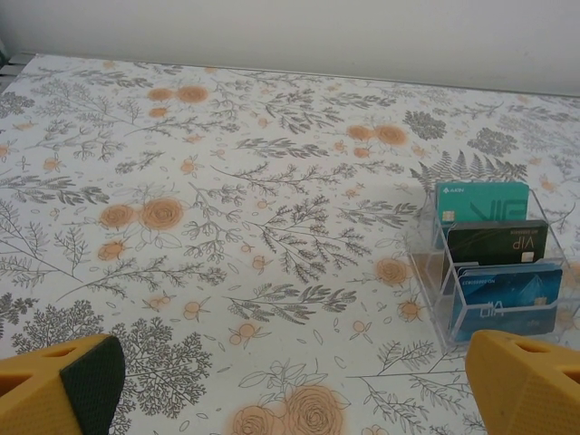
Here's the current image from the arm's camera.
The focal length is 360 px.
Would the fingertips stop short of being level with the teal credit card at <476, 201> if the gripper moved 10 cm the way it points? Write 1 for yes and 0 for no. -> 1
Which way should the gripper move sideways to get away from the teal credit card, left or right? -> left
Which lateral direction should the end effector move to get clear of the card holder at <456, 319>? -> left
For reaching the card holder at <456, 319>, does the teal credit card go up or down in the picture? -> down
